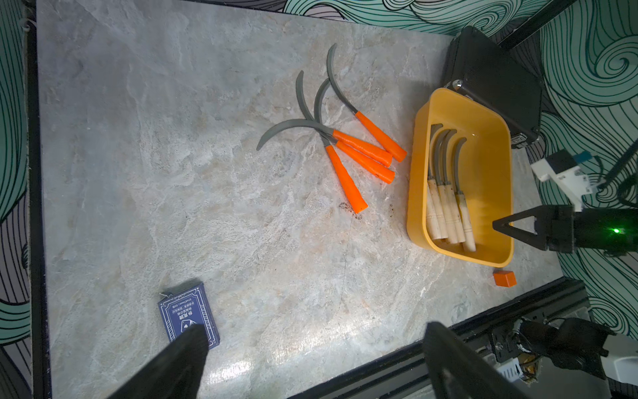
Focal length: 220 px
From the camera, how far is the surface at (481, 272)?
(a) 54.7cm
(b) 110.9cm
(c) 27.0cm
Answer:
a
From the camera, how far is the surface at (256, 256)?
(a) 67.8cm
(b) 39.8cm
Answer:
b
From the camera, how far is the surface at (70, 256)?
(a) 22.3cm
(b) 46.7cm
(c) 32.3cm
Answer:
c
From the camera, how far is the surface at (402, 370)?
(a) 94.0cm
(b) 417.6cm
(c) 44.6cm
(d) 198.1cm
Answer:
c
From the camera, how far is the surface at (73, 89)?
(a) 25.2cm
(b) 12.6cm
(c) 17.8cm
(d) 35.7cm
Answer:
d
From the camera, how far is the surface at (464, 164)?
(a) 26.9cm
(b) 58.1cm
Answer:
b
